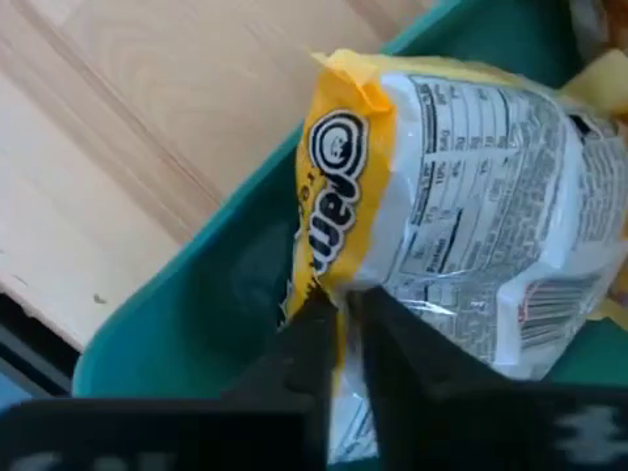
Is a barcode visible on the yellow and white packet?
Yes, it is.
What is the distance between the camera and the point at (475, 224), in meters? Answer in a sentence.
The camera sees the point at (475, 224) at a depth of 0.105 m.
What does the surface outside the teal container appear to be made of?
Light-coloured wood.
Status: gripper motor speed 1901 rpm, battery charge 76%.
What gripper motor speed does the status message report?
The reported gripper motor speed is 1901 rpm.
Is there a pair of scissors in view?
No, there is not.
